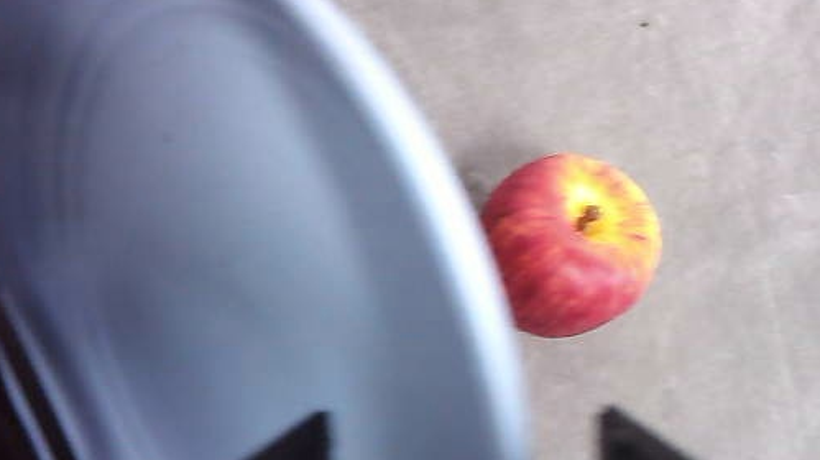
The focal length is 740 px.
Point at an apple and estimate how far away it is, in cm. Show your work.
Pixel: (571, 224)
Endpoints: (548, 156), (604, 322)
Apparent size = √((604 − 548)² + (322 − 156)²) = 175 px
Actual size ≈ 6.9 cm
Distance from the camera = focal length × actual size ÷ apparent size = 740 × 6.9 ÷ 175 = 29.2 cm
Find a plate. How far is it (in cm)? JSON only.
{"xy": [224, 224], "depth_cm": 17.8}
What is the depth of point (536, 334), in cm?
30.7
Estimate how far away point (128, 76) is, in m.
0.18
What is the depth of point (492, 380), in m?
0.12
